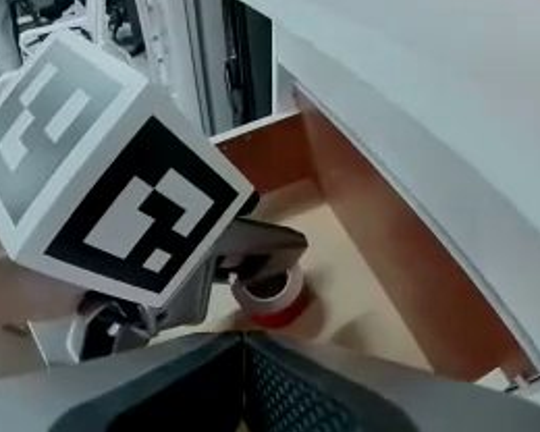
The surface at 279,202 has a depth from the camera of 0.38 metres.
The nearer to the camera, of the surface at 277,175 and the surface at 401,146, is the surface at 401,146.
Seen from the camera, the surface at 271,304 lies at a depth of 0.26 metres.
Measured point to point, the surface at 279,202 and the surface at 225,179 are 0.27 metres apart.
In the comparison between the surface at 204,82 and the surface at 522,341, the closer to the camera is the surface at 522,341.
